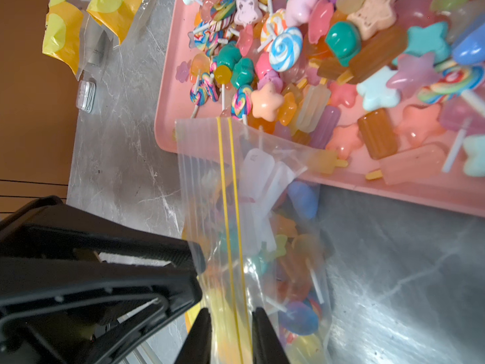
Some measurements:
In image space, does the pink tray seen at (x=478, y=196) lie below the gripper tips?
no
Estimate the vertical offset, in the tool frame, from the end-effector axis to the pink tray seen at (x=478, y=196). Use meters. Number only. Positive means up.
0.039
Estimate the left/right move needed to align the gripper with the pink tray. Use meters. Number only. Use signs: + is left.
-0.116
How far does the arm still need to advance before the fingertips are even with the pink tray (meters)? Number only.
0.032
